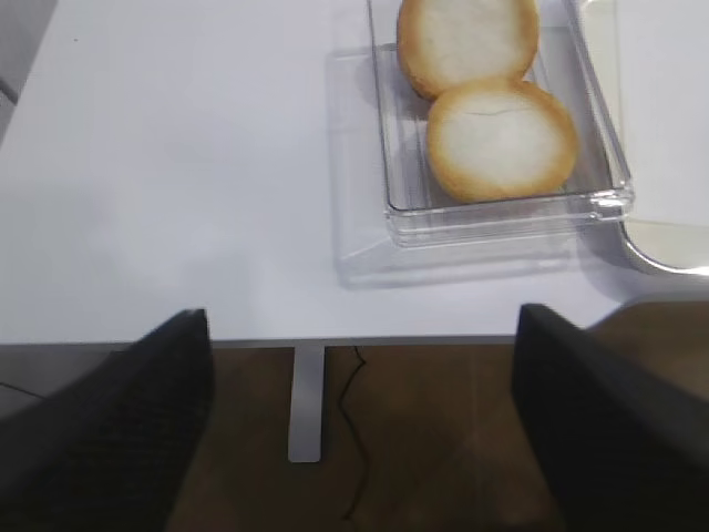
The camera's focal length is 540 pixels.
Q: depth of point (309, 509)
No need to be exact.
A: Roughly 109 centimeters.
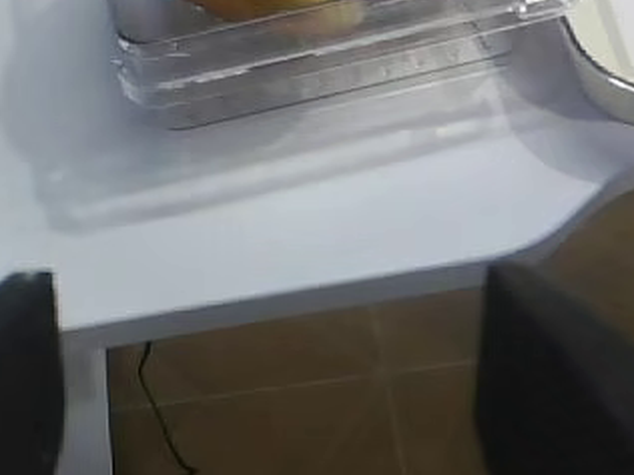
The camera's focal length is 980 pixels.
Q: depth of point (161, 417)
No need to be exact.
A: Roughly 119 centimeters.
